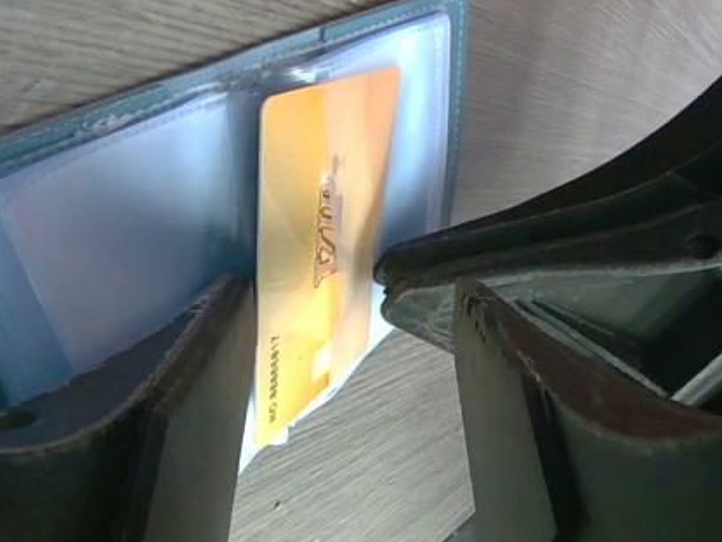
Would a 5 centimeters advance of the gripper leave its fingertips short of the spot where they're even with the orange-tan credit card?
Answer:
no
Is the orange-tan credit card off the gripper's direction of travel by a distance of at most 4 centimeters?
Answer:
yes
